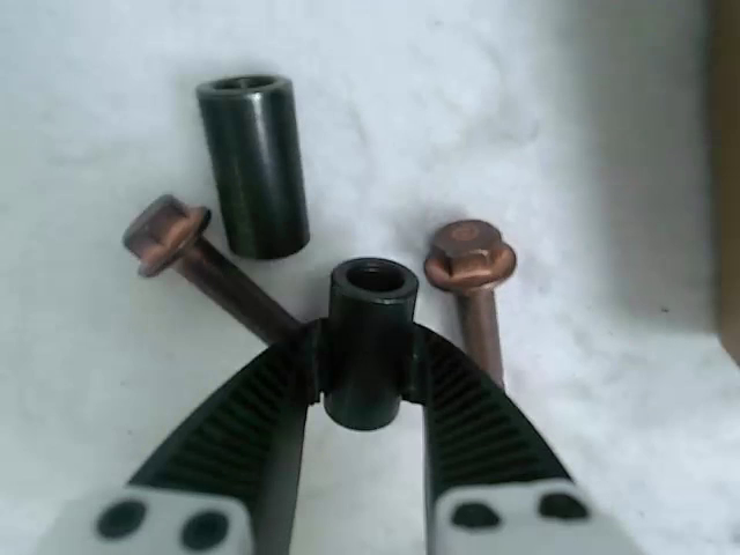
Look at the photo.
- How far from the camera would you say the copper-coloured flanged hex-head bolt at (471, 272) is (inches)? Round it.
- Looks like 5 inches.
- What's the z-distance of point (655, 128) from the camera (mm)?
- Depth: 118 millimeters.
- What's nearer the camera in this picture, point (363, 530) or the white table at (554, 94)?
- Closer: the white table at (554, 94)
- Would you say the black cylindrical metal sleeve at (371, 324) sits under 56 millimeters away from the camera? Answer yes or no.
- No
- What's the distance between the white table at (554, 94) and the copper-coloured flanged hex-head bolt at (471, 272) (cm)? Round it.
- About 4 centimeters, straight-line.
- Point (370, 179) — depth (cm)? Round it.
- It's 12 centimeters away.
